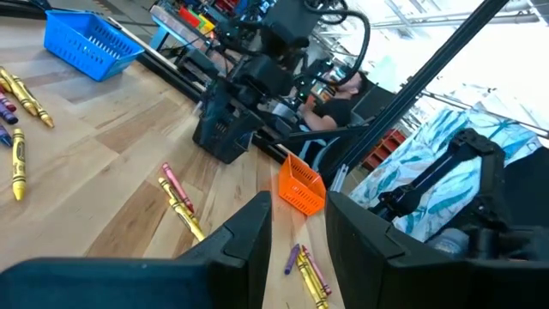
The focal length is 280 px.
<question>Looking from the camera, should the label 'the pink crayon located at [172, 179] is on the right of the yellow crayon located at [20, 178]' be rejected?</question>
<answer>No.</answer>
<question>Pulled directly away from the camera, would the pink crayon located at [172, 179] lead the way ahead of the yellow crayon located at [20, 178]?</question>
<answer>Yes.</answer>
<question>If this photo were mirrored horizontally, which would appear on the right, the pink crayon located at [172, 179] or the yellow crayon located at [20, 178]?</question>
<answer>The yellow crayon.</answer>
